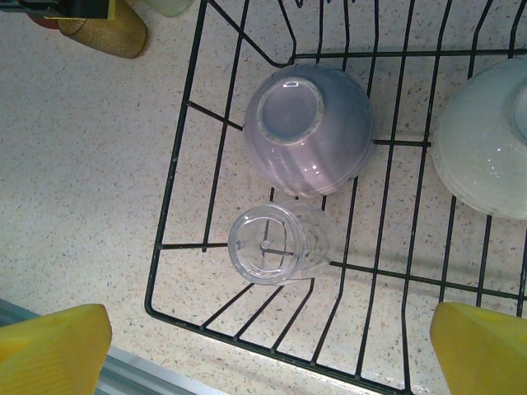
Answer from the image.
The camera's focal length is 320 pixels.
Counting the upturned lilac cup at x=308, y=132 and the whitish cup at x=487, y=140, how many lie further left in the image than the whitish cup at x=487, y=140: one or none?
One
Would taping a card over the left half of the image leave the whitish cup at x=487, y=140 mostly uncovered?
Yes
